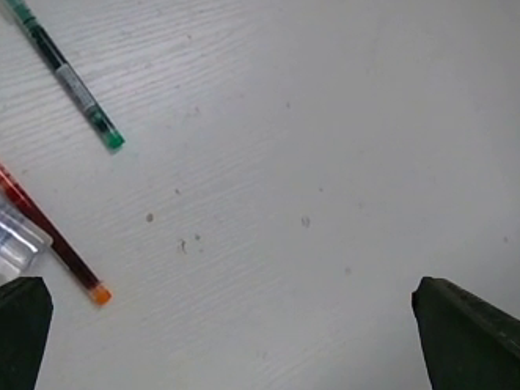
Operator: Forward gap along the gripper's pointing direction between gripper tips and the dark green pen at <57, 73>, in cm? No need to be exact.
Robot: 22
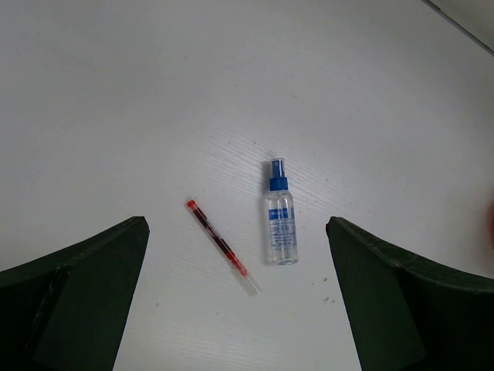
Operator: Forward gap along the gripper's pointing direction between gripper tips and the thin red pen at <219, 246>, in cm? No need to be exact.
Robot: 9
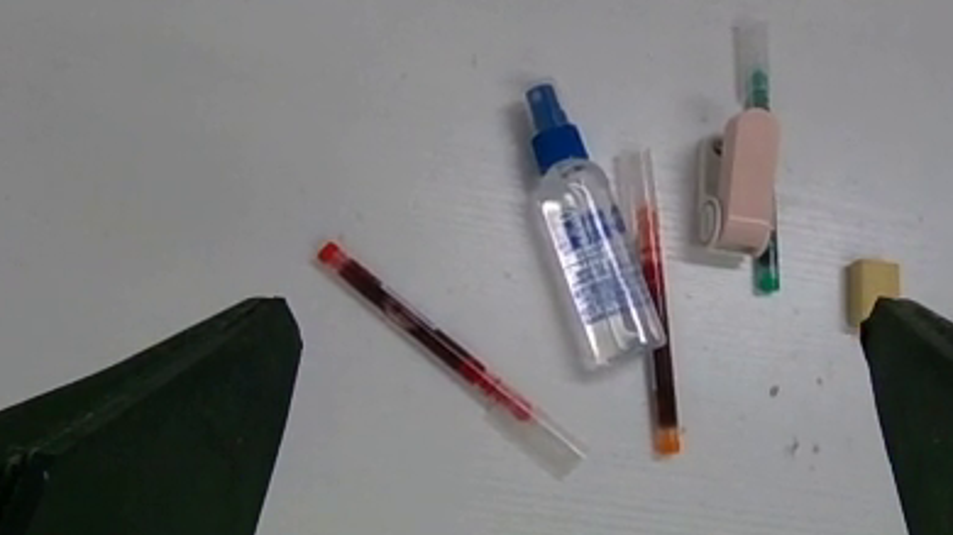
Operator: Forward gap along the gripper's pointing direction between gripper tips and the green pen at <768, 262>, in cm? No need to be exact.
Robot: 19
